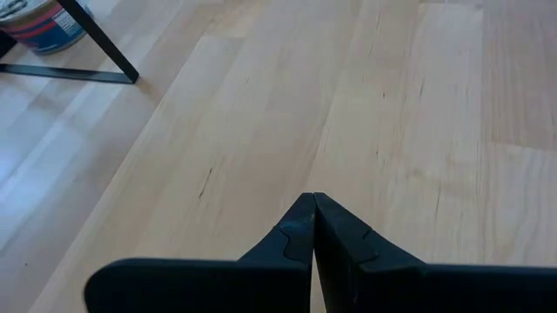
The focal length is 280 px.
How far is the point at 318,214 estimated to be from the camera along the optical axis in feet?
0.282

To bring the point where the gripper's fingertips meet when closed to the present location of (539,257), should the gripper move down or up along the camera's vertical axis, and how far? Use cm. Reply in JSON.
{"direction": "down", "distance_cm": 2.8}

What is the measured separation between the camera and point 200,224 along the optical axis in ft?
0.576

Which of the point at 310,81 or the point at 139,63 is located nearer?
the point at 310,81

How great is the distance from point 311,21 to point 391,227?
0.624 feet

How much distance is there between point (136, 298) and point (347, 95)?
191 mm

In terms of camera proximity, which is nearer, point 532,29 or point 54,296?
point 54,296

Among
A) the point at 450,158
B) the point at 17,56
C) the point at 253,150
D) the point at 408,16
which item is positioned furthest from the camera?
the point at 17,56

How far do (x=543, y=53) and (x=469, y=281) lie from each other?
23.4 centimetres

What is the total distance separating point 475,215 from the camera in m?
0.148

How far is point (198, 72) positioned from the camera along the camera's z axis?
0.245m

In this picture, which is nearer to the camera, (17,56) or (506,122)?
(506,122)

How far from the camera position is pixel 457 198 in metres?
0.154

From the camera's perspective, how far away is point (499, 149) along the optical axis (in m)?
0.162

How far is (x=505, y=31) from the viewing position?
20.3 cm

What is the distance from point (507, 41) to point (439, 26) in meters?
0.046

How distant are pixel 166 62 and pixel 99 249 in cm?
16.9

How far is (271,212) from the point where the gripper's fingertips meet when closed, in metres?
0.064

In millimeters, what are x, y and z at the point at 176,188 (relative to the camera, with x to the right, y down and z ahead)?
(-72, 20, 192)

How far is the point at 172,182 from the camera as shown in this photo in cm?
19.5

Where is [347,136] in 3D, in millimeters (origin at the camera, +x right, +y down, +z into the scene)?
(44, -15, 186)

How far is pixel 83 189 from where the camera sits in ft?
0.677

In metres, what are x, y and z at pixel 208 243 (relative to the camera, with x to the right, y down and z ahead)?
(-0.044, 0.050, 0.169)

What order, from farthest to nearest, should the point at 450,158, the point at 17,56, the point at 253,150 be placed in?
the point at 17,56
the point at 253,150
the point at 450,158

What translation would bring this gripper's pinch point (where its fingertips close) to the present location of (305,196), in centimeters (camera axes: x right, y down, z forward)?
(-0.1, -0.5, -0.7)

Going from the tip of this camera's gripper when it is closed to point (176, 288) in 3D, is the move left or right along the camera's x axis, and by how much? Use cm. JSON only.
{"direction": "left", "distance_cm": 2.3}

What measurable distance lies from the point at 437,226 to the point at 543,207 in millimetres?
53
